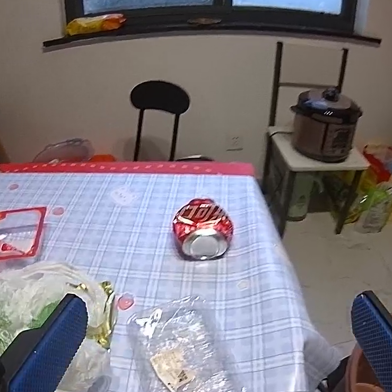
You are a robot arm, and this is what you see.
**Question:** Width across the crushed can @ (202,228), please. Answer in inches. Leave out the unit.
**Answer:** 3.9

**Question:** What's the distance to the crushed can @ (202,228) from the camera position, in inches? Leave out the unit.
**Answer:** 20.6

